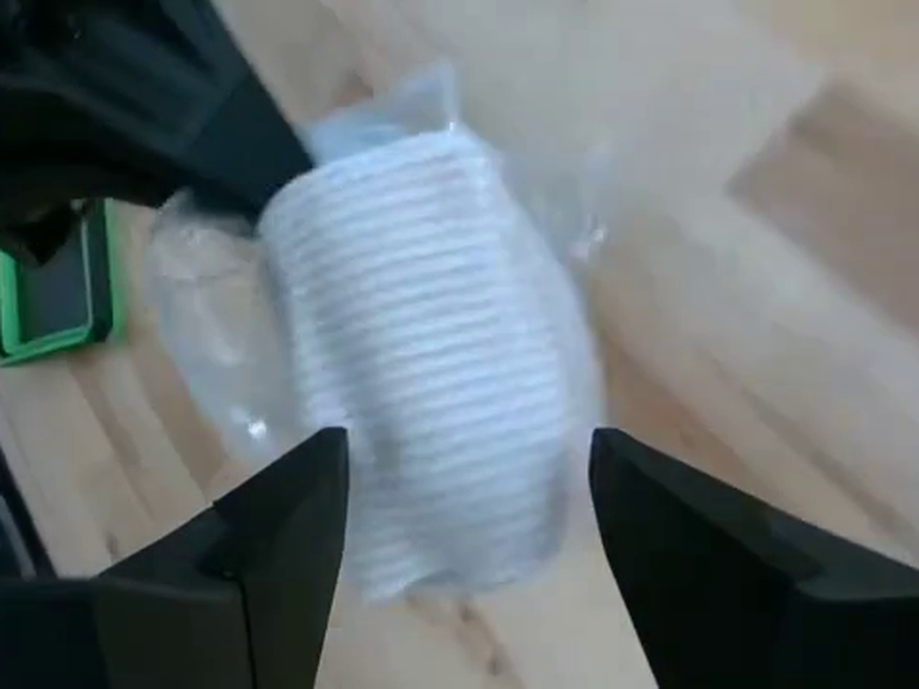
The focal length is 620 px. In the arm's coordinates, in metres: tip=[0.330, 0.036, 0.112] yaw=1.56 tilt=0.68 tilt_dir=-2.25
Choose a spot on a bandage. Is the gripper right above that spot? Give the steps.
Bandage: at (424, 385)
Spot straight below the gripper: (499, 445)
Error right in the image ≈ -0.012 m
Error up in the image ≈ 0.011 m
Image right, in the arm's axes = (cos(yaw), sin(yaw)) = (cos(1.56), sin(1.56)) = (0.011, 1.000)
Image up, in the arm's axes = (-sin(yaw), cos(yaw)) = (-1.000, 0.011)
Move = error right × image right + error up × image up = -0.012 × (0.011, 1.000) + 0.011 × (-1.000, 0.011) = (-0.011, -0.012) m
Target = tip + move = (0.330, 0.036) + (-0.011, -0.012) = (0.319, 0.024) m
Distance to move = √((-0.011)² + (-0.012)²) = 0.016 m
Lined up (within 0.02 m)? 0.016 < 0.02, so yes
